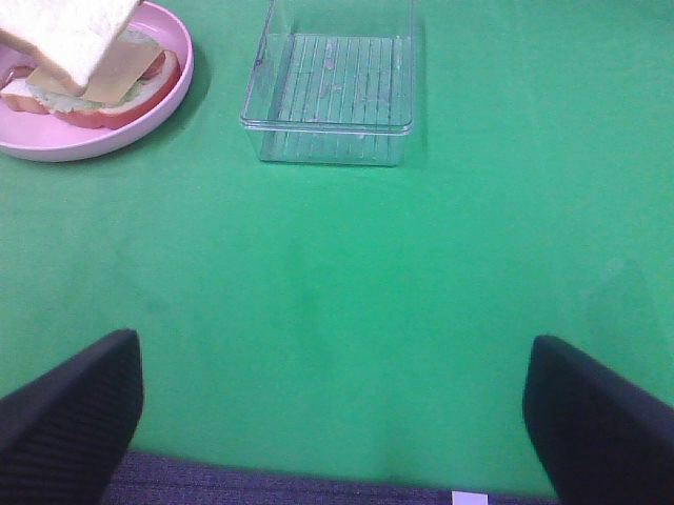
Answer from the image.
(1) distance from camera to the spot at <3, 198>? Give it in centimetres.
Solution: Around 42.7 cm
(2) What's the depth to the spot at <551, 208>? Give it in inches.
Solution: Around 15.3 in
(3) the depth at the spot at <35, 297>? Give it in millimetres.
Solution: Around 375 mm
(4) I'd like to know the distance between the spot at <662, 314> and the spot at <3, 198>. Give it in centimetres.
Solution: Around 49.0 cm
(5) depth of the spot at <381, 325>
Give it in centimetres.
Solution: Around 34.6 cm
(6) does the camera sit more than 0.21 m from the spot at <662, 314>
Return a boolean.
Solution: True
